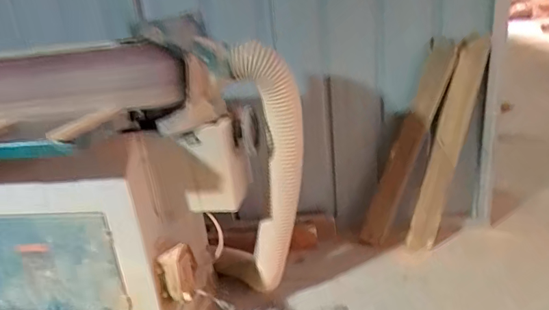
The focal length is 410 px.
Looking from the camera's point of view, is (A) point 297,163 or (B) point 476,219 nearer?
(A) point 297,163

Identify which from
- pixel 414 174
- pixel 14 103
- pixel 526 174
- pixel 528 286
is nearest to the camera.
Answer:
pixel 14 103

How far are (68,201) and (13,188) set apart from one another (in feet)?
0.57

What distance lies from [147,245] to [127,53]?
0.63m

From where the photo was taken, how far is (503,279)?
1639 mm

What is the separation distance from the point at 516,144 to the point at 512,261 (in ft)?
3.26

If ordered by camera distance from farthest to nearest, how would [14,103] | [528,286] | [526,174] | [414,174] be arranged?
[526,174], [414,174], [528,286], [14,103]

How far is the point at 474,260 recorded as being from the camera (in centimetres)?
173.7

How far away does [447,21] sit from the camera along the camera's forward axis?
1829 mm

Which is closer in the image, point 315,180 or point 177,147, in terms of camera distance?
point 177,147

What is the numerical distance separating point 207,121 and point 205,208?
0.28 m

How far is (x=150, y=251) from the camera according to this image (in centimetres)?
141.8

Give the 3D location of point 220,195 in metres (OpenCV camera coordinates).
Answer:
(-0.173, 0.129, 1.337)

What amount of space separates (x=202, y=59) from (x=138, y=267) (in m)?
0.71

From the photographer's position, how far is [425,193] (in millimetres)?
1873

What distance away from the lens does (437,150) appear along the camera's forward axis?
1810 mm

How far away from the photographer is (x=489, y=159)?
1913 millimetres

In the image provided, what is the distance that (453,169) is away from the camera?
1862mm

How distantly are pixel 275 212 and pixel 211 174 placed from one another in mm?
322

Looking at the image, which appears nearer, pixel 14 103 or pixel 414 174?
pixel 14 103

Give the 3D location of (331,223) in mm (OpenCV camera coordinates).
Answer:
(282, 340, 2049)

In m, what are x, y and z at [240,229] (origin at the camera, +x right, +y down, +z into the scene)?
(-0.165, 0.362, 2.024)

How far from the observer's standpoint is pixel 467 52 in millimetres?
1681
